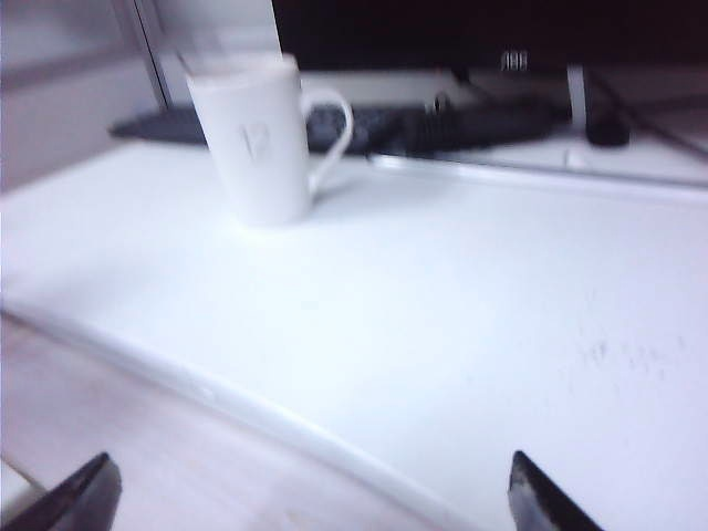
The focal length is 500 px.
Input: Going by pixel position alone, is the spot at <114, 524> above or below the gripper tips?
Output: below
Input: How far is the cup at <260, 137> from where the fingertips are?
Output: 317 mm
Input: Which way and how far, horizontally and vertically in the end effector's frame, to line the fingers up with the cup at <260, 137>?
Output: 72 mm left / 35 mm down
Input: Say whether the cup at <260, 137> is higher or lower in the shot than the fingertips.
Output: higher
